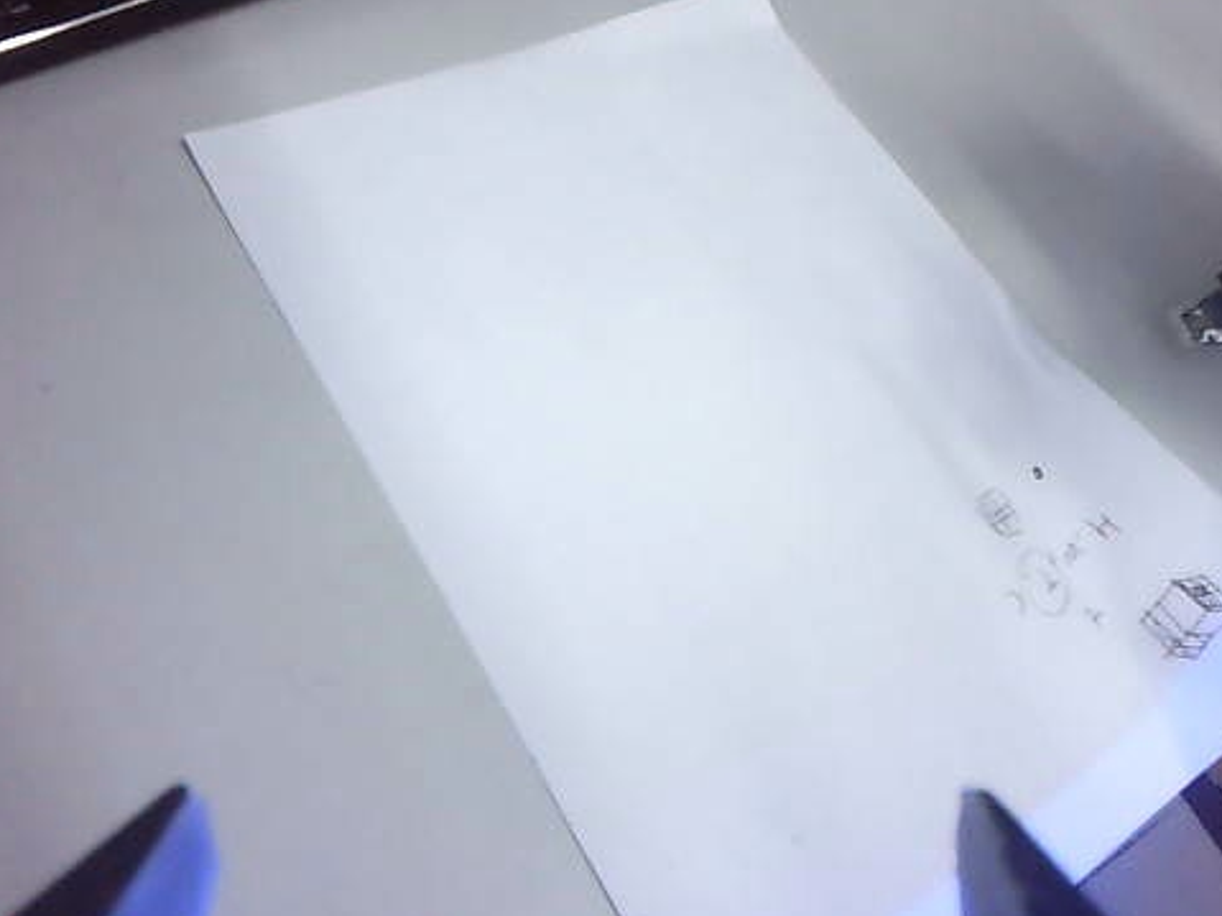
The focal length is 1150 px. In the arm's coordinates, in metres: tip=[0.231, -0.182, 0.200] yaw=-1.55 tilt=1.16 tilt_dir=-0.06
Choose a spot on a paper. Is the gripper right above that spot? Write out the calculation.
Paper: pixel (692, 414)
Spot straight below the gripper: below the image
Gap right in the image ≈ 0.042 m
Gap up in the image ≈ 0.155 m
Image right, in the arm's axes = (cos(yaw), sin(yaw)) = (cos(-1.55), sin(-1.55)) = (0.021, -1.000)
Image up, in the arm's axes = (-sin(yaw), cos(yaw)) = (1.000, 0.021)
Move = gap right * image right + gap up * image up = 0.042 * (0.021, -1.000) + 0.155 * (1.000, 0.021) = (0.156, -0.039) m
New position = tip + move = (0.231, -0.182) + (0.156, -0.039) = (0.387, -0.221) m
Distance to move = sqrt(0.156^2 + (-0.039)^2) = 0.161 m
Lined up (within 0.02 m)? 0.161 >= 0.02, so no
